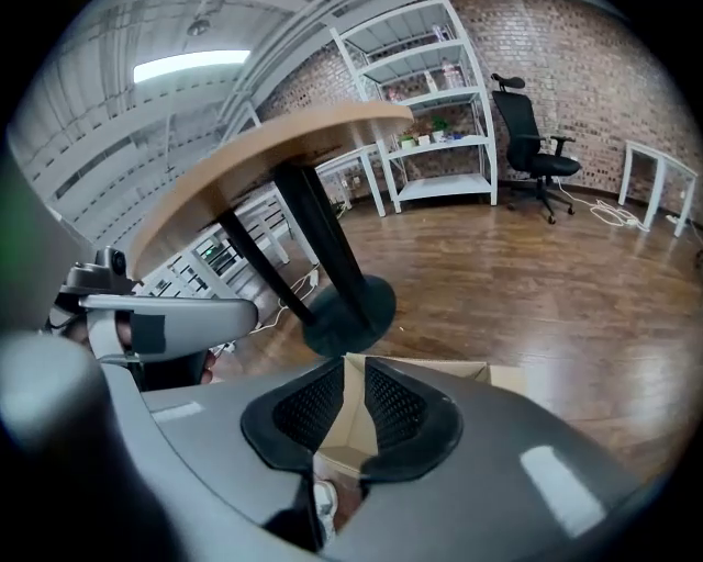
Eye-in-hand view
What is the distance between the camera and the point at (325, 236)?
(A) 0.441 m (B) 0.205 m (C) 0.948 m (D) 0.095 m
(A) 0.441 m
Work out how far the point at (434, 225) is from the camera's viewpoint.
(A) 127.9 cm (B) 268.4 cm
(A) 127.9 cm
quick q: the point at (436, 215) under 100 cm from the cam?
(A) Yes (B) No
(B) No
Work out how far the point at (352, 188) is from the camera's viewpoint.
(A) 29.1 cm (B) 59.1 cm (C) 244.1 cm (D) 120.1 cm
(C) 244.1 cm
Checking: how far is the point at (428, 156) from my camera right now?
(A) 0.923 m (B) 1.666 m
(B) 1.666 m
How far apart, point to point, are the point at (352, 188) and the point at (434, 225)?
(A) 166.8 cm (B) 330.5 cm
(A) 166.8 cm
